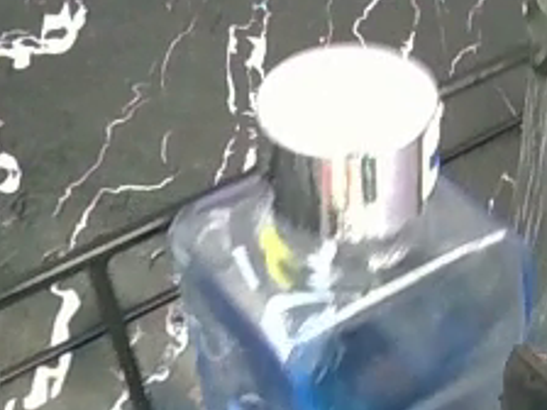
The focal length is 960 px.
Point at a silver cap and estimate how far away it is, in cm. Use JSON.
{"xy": [345, 111], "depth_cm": 17.1}
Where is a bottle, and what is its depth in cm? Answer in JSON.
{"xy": [357, 291], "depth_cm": 18.4}
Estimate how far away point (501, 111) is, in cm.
48.4
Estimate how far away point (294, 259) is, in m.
0.19
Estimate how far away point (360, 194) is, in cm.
17.1
